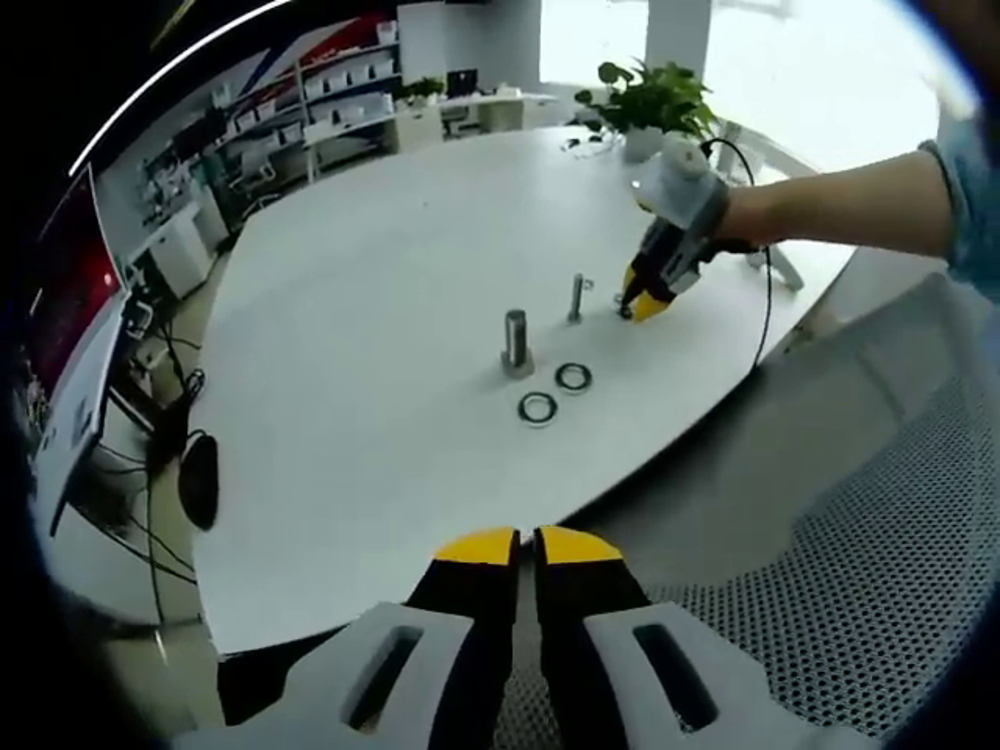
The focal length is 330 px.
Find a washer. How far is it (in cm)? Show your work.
Position in the image: (536, 397)
Endpoints: (520, 400), (554, 417)
Size in pixels = sqrt((554 - 520)**2 + (417 - 400)**2) = 38 px
Physical size ~ 3.4 cm
Depth = focal length * physical size / size in pixels = 330 * 3.4 / 38 = 29.5 cm
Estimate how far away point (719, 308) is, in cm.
38.4
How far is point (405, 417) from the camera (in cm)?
29.6
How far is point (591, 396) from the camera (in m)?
0.31
